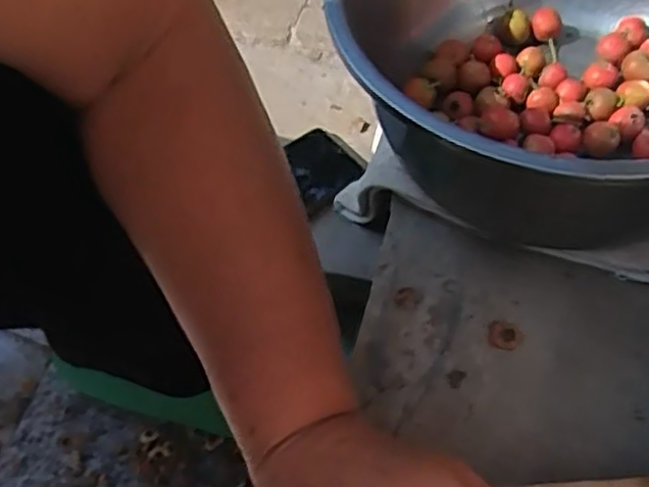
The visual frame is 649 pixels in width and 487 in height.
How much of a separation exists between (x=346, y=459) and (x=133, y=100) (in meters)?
0.174

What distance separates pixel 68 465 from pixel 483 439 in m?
0.386

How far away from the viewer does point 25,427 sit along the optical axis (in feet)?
1.988

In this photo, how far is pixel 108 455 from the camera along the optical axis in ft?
1.917

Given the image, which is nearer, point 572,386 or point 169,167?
point 169,167

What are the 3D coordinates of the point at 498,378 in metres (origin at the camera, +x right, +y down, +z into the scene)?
(0.102, 0.079, 0.370)

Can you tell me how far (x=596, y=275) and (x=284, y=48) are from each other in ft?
1.498

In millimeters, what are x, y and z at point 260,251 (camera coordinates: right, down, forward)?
(-27, 5, 302)

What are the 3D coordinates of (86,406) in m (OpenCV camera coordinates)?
(-0.207, 0.146, 0.606)

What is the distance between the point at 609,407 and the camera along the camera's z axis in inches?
13.80

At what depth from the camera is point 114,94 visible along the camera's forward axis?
11.78 inches

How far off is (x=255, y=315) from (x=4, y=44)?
0.135 meters

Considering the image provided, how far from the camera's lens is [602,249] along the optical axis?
39.3cm

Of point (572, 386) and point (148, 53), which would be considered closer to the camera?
point (148, 53)

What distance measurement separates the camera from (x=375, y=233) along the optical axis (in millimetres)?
589

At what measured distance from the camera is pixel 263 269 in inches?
11.82

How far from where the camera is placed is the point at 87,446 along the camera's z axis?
59.2cm

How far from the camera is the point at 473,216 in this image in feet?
1.366

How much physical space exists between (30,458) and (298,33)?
1.623 feet
